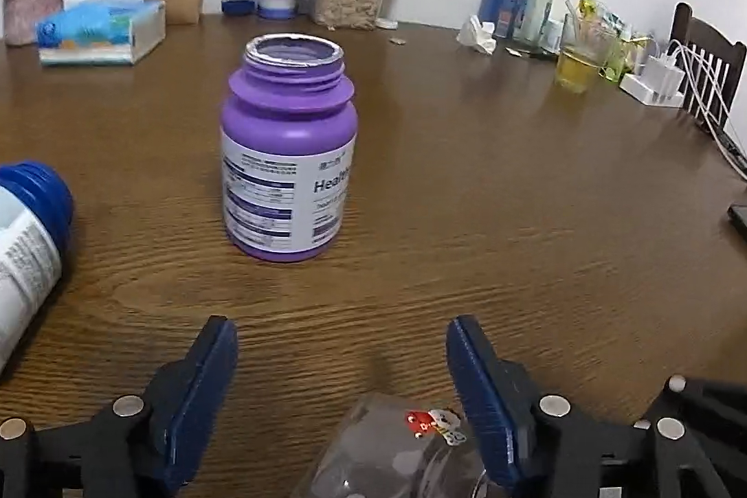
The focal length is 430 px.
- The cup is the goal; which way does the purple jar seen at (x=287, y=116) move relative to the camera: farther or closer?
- farther
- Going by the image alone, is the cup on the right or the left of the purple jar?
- right
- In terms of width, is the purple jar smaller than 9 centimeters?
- yes
